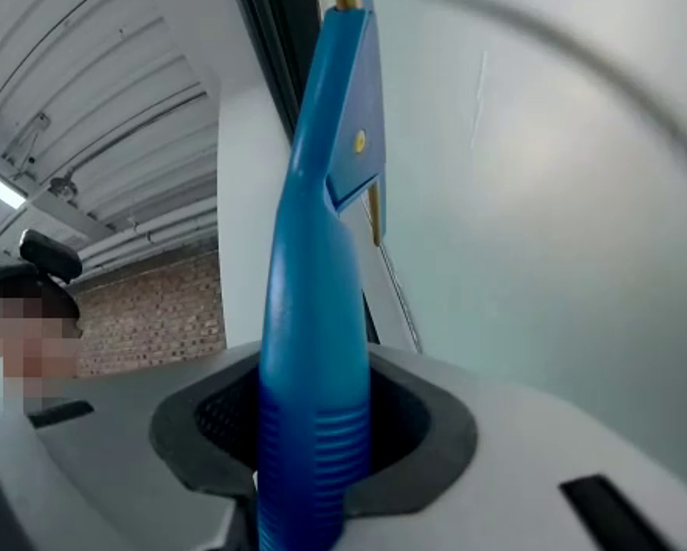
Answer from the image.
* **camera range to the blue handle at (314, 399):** 7.0 centimetres.
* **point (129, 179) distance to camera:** 128.6 centimetres.
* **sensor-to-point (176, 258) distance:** 175.3 centimetres.
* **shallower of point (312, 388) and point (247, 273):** Point (312, 388).
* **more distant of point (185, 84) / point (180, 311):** Point (180, 311).
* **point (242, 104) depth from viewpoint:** 67.4 centimetres.
